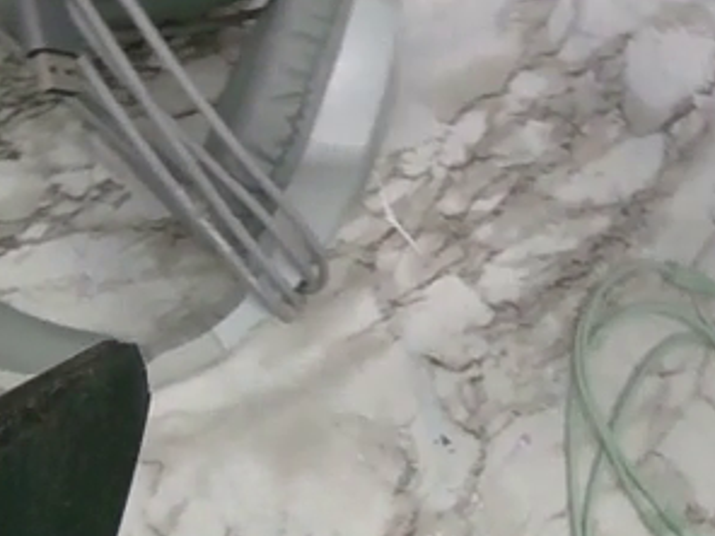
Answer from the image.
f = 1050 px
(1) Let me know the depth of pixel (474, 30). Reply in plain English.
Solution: Maybe 49.4 centimetres.
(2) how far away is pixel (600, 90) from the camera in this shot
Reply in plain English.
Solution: The camera is 51.5 centimetres from pixel (600, 90).
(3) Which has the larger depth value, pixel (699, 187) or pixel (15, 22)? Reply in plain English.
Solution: It's pixel (699, 187).
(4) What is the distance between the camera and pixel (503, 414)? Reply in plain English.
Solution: 46.2 centimetres from the camera.
